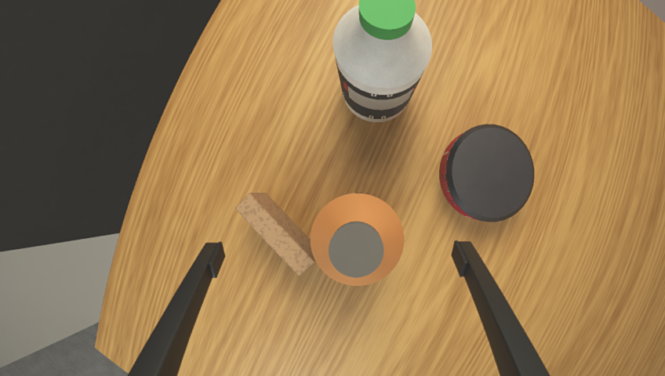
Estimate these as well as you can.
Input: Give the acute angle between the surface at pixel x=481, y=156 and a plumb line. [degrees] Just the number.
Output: 90
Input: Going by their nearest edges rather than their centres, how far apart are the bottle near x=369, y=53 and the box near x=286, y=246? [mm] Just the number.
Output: 110
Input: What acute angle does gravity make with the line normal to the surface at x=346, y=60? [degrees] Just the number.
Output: 57
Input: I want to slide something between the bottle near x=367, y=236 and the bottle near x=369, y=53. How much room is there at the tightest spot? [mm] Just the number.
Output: 66
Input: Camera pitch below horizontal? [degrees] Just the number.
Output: 85
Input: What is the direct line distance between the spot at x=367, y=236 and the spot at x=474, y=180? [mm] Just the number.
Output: 135
